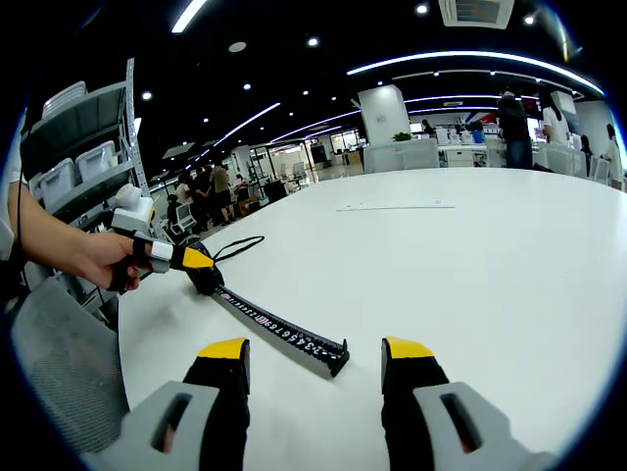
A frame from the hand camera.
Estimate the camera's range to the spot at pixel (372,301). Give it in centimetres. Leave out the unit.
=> 20.4
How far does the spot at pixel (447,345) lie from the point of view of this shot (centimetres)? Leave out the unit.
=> 12.6
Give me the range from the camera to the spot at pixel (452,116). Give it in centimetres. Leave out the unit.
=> 452.8
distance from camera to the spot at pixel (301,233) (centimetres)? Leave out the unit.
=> 45.3
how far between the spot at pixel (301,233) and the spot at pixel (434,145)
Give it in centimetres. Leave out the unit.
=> 85.9
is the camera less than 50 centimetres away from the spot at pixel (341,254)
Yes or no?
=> yes
